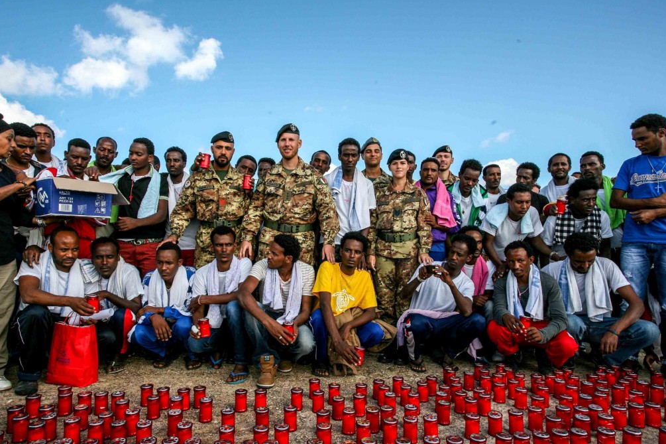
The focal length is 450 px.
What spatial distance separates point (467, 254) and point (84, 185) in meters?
4.72

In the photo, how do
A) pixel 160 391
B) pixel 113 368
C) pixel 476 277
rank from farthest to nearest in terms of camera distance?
pixel 476 277 → pixel 113 368 → pixel 160 391

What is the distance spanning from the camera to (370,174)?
7639 mm

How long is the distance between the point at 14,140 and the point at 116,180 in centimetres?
180

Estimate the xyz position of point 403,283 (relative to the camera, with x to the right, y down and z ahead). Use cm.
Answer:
(103, 89, 653)

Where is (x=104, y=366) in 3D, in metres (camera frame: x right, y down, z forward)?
(-2.83, 1.79, 5.42)

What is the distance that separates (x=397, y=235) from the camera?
6.62 metres

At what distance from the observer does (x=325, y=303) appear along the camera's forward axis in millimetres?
5339

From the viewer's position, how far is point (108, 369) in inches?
207

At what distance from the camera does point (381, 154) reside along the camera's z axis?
743 centimetres

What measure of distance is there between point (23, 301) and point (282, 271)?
114 inches

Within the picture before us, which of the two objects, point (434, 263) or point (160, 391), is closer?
point (160, 391)

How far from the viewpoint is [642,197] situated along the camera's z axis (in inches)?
232

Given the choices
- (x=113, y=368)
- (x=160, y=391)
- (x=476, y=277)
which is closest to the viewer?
(x=160, y=391)

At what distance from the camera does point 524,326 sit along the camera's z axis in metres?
5.21

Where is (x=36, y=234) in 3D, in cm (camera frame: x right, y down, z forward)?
(-375, 16, 556)

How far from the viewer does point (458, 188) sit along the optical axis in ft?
26.3

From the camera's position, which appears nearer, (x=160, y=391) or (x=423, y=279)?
(x=160, y=391)

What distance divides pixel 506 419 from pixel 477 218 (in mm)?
3954

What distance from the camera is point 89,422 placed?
3.43 m

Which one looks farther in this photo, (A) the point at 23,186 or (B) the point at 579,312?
(B) the point at 579,312

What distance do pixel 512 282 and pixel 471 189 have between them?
2550mm

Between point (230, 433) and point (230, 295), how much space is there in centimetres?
234
